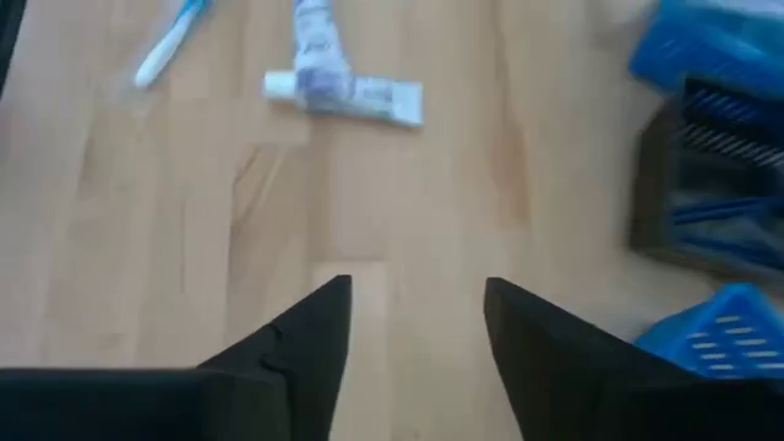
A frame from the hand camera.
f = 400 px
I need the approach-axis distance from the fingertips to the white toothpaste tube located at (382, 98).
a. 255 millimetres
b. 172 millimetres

b

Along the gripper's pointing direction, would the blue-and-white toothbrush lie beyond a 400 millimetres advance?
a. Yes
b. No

b

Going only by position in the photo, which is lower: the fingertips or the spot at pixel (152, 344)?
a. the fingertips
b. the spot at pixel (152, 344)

b

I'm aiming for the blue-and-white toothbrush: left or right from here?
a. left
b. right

a

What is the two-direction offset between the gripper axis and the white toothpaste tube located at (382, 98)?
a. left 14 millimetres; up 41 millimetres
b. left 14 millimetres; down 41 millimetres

a

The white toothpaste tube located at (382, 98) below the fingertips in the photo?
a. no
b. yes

a

